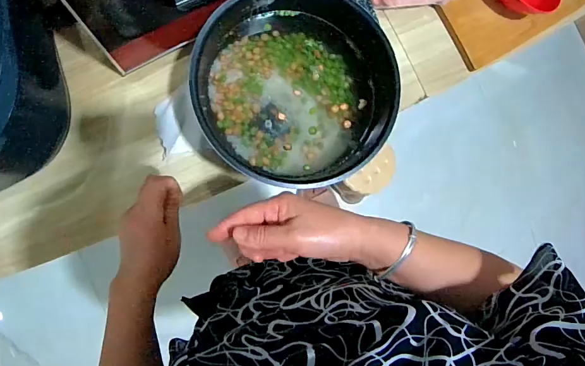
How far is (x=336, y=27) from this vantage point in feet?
1.609

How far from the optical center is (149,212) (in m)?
0.324

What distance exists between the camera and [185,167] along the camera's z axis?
523 millimetres

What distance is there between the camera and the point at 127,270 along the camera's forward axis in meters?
0.337

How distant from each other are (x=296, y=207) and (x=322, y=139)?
0.217m

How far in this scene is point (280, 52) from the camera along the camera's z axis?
50.3 centimetres

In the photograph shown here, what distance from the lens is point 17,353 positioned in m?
1.125

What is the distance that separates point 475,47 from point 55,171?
708 mm

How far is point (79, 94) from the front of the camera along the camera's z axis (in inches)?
19.51

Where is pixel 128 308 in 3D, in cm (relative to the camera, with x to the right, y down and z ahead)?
(-15.3, 12.6, 33.7)

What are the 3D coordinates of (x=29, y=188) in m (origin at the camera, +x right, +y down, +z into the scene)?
(-0.396, 0.023, 0.493)

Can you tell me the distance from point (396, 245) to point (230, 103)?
0.947 feet

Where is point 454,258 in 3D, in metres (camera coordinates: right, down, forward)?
(0.148, 0.072, 0.330)

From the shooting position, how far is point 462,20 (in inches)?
22.87

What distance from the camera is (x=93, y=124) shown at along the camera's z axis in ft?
1.657
